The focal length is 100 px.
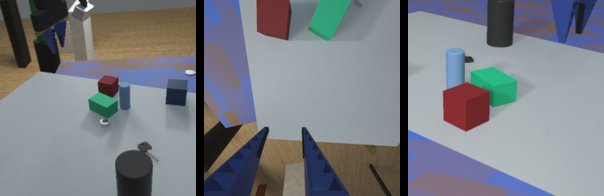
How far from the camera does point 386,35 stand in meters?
0.172

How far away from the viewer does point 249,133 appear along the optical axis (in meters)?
1.420

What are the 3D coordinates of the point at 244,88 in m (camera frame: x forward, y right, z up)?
(0.203, -0.121, 0.020)

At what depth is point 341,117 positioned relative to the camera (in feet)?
0.786

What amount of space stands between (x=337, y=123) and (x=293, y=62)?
181 millimetres

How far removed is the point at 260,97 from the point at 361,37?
21.5 centimetres

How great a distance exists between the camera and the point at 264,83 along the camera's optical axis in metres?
0.198

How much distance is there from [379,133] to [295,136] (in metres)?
0.227

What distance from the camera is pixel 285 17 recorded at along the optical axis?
0.128 meters

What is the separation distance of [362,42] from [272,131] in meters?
0.268

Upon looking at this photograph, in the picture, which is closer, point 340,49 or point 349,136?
point 340,49

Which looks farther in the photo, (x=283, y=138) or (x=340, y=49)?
(x=283, y=138)

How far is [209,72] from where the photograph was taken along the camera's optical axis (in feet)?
0.616

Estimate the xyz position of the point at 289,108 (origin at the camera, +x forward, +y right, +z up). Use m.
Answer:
(0.225, -0.030, -0.025)

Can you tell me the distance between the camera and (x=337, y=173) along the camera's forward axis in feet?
6.333

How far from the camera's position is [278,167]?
1.802 metres

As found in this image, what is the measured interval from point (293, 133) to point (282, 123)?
4.3cm

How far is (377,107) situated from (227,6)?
13.13 inches

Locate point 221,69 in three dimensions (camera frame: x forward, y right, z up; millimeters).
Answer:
(186, -154, 53)

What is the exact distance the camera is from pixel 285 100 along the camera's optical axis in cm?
21.6
